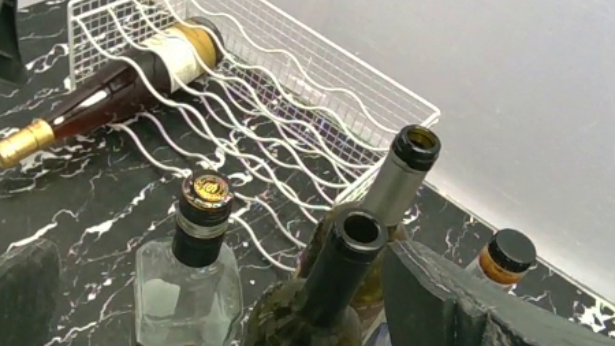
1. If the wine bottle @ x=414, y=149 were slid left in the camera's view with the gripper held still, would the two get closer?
Yes
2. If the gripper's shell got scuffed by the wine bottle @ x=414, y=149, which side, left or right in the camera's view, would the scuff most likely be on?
Right
